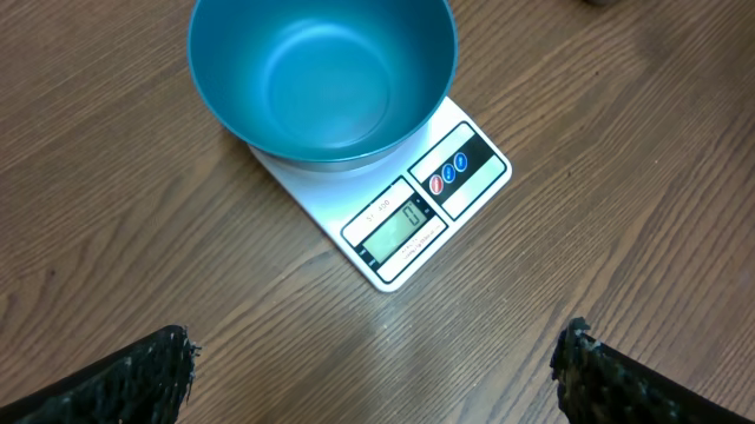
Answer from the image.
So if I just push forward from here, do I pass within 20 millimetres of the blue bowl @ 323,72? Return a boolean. false
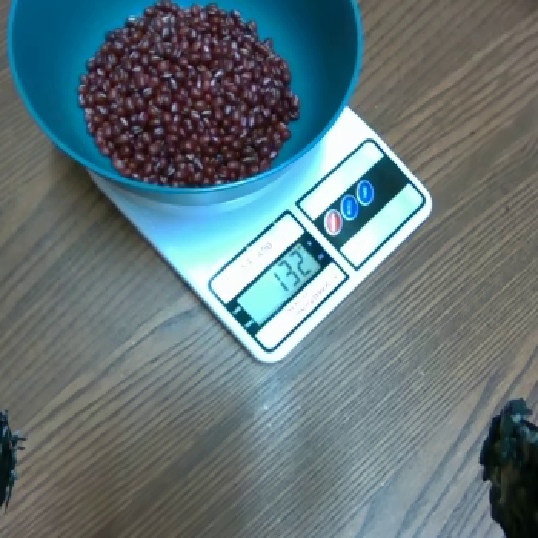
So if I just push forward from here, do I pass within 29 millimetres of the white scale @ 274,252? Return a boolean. false
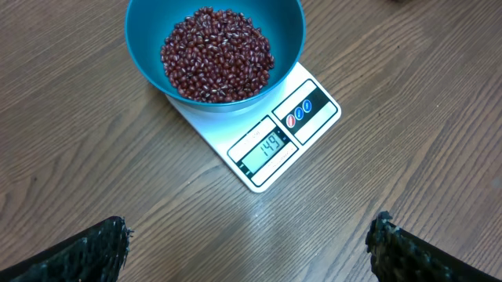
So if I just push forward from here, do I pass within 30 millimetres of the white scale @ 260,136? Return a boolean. false
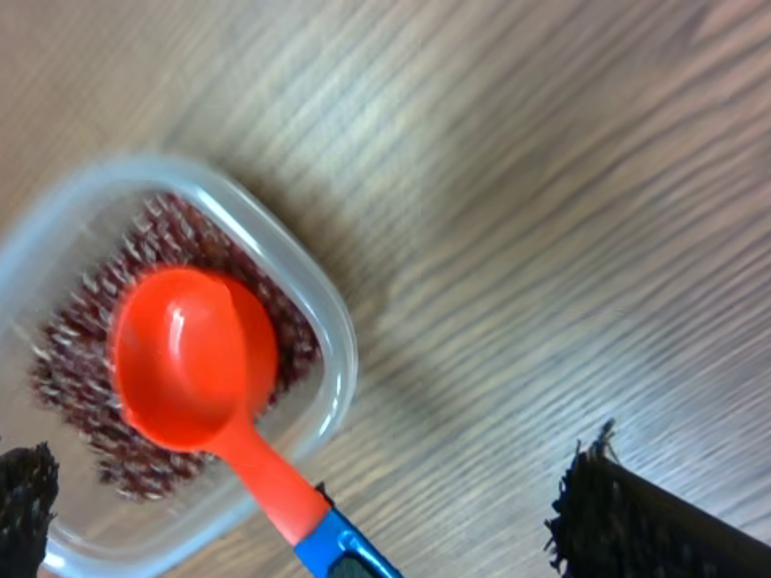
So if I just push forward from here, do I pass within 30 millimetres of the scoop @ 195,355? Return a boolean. false
